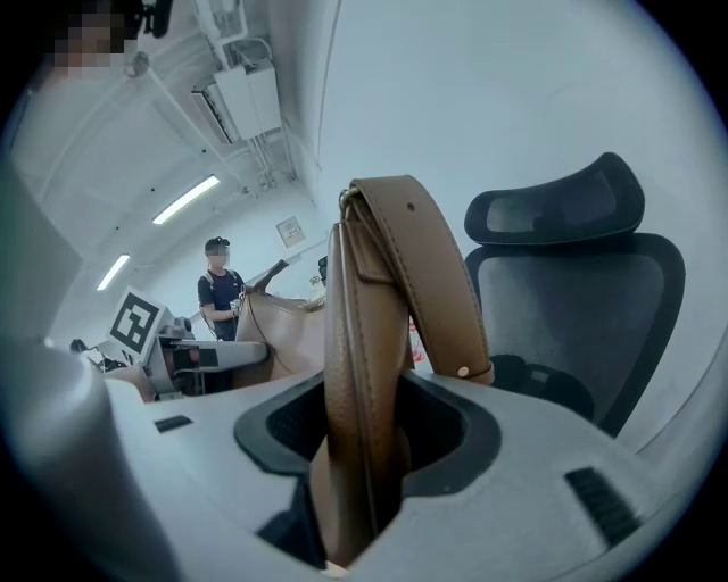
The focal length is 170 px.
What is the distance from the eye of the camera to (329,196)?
205.1 centimetres

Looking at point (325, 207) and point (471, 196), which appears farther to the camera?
point (325, 207)

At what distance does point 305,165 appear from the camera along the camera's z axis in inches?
90.32

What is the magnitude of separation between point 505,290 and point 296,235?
3.833 m

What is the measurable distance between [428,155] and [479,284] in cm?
48.8

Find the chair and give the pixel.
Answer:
(569, 308)

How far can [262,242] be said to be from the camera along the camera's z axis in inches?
130.09

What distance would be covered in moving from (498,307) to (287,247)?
382.5 centimetres

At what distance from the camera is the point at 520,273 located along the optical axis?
1.121 feet

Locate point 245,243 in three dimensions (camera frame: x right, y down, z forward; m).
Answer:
(-2.587, -0.892, 3.189)

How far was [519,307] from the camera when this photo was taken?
335 mm

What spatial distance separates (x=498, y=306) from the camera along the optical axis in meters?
0.392

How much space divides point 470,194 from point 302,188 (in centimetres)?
395.6

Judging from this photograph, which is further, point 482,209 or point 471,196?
point 471,196

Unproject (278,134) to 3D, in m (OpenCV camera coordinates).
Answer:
(-1.344, -2.312, 1.950)

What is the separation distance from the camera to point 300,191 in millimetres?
3445

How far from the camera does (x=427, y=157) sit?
52.5 centimetres

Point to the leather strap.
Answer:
(370,342)

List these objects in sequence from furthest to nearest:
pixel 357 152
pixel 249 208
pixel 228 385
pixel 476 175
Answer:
pixel 249 208 → pixel 357 152 → pixel 476 175 → pixel 228 385
